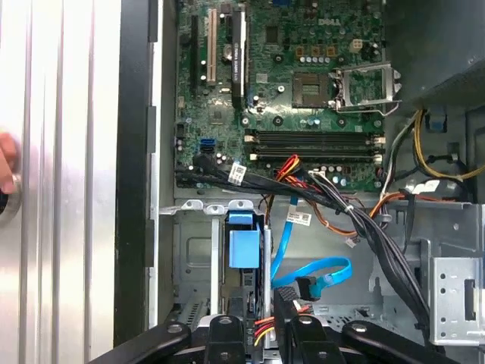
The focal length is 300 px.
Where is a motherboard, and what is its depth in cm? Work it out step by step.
Location: (283, 79)
Opposite edges: (177, 95), (392, 95)
Span in pixels = 392 - 177 = 215 px
Actual span ≈ 24.6 cm
Distance from the camera = focal length * actual span / span in pixels = 300 * 24.6 / 215 = 34.3 cm
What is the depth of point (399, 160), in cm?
36.3
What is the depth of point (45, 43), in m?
0.376
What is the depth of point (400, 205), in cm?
30.8
